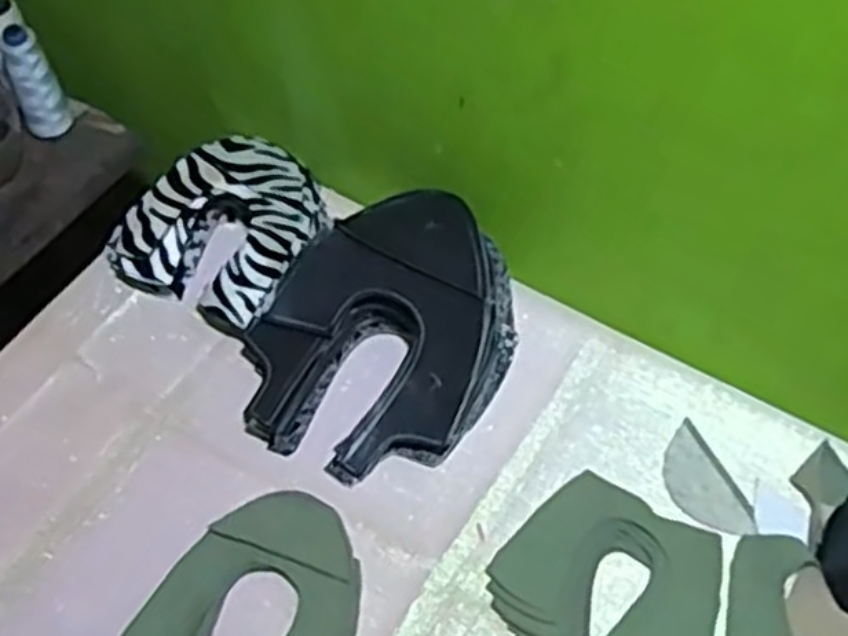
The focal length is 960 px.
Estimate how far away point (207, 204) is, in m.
0.818
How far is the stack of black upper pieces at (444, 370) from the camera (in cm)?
78.5
